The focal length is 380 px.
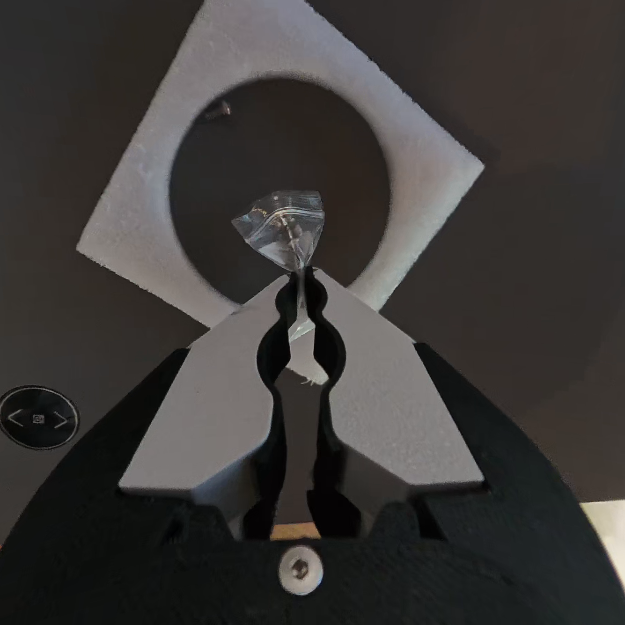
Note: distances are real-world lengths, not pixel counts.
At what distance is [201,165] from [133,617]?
14.2 cm

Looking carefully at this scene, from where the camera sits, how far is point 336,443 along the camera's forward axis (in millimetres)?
72

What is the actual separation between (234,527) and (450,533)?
0.043m

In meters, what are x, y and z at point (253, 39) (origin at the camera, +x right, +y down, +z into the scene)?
(-0.021, -0.095, 0.129)

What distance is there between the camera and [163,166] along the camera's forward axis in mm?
138

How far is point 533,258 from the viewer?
0.184m

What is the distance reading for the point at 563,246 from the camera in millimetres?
183

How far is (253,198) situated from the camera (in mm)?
155

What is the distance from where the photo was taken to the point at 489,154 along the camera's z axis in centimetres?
16.4

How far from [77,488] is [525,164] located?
7.65 inches

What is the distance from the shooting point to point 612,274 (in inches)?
7.59

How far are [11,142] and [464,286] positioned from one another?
0.644 feet

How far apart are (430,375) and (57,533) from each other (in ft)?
0.247

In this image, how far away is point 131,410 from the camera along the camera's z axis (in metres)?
0.078

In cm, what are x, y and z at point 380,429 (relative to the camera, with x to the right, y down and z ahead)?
(1.3, 2.3, 7.5)

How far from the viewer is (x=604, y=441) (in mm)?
231

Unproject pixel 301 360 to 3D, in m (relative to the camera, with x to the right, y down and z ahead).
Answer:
(-0.006, 0.022, 0.177)
